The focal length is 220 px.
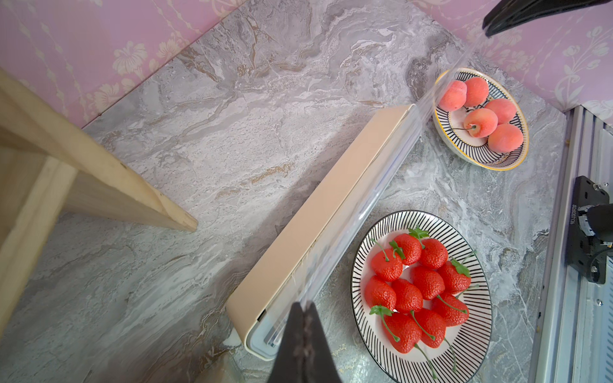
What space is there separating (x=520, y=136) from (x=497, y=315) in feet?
0.946

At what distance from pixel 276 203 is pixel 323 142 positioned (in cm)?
12.5

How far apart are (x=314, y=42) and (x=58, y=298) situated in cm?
50.9

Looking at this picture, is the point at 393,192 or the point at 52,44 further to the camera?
the point at 393,192

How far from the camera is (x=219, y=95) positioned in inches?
13.50

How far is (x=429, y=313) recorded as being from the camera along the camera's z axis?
11.20 inches

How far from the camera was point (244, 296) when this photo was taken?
0.230 meters

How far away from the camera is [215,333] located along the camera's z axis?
256 millimetres

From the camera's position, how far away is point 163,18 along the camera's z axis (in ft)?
1.008

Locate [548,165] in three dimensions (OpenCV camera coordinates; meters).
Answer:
(0.511, -0.051, 0.464)

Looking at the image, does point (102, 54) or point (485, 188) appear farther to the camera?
point (485, 188)

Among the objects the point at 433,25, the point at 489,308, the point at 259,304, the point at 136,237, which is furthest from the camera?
the point at 433,25

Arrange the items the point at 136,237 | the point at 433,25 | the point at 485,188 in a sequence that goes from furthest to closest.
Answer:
the point at 433,25 → the point at 485,188 → the point at 136,237

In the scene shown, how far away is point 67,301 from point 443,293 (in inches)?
17.81

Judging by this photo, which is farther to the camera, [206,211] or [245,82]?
[245,82]

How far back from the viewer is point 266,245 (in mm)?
296

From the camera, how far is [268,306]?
0.203 meters

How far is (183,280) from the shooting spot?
10.36 inches

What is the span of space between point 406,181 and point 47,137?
398 millimetres

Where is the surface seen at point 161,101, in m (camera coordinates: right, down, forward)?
(-0.216, -0.127, 0.320)

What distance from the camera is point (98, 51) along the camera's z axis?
0.866 feet

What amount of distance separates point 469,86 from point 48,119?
0.549 metres

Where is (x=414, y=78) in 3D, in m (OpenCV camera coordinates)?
(0.224, -0.219, 0.450)
